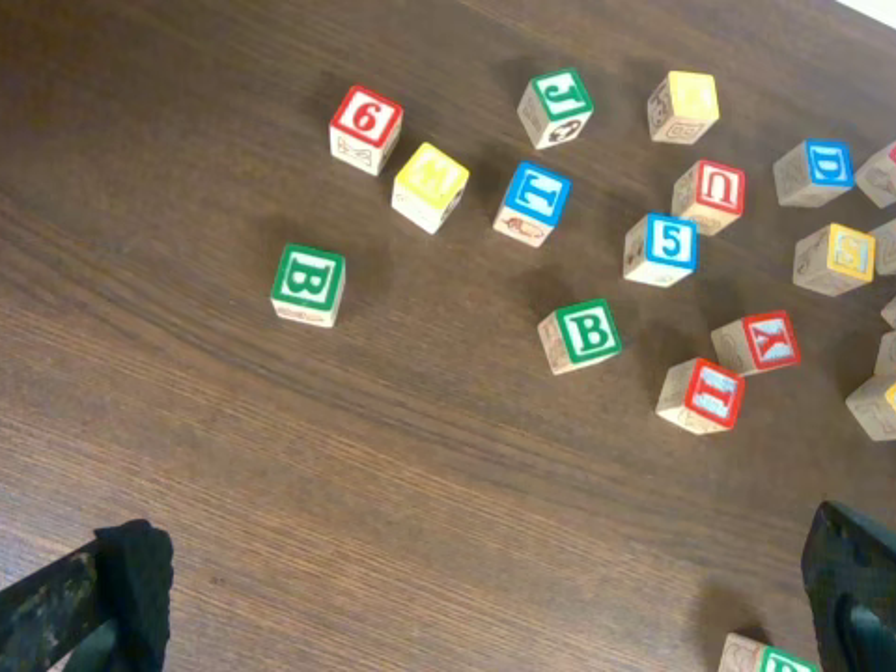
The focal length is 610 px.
from the fingertips, is the wooden block located at [835, 252] under 10 centimeters away
(A) No (B) Yes
=> (A) No
